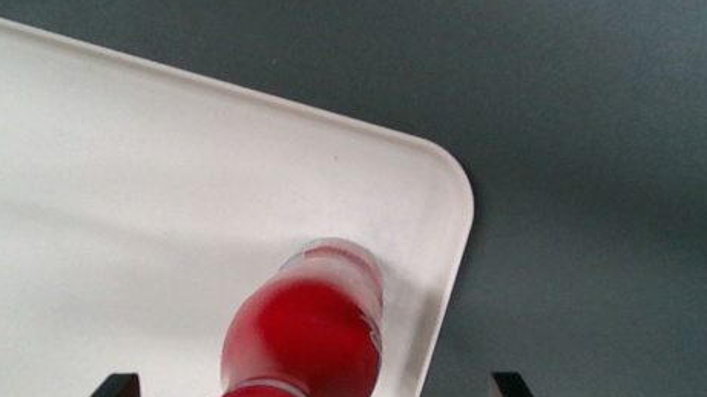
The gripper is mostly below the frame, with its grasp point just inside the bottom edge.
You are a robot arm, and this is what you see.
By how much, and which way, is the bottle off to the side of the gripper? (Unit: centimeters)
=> Left: 0.3 centimeters.
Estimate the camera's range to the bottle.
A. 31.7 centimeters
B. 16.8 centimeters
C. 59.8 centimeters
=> B
